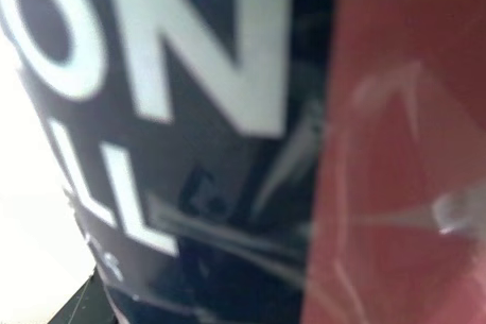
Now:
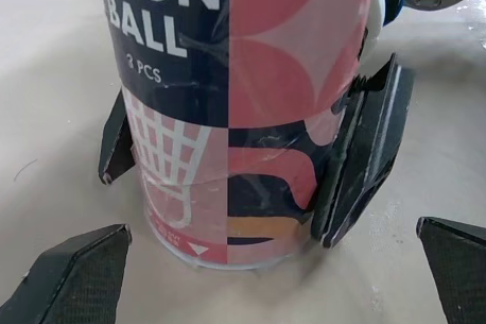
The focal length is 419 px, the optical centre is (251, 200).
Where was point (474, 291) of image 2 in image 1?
on the gripper
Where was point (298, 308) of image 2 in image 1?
out of view
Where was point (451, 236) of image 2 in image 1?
on the gripper
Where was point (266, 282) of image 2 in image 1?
out of view
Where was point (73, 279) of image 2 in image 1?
on the gripper
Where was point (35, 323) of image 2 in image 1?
on the gripper
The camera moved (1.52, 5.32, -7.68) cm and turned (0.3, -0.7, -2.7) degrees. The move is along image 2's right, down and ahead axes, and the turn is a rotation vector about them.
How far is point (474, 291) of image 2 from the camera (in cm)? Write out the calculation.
In image 1: it moves with the camera, so can't triangulate
Depth: about 7.9 cm
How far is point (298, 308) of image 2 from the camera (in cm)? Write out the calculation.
In image 1: out of view, so can't triangulate
Depth: about 11.9 cm
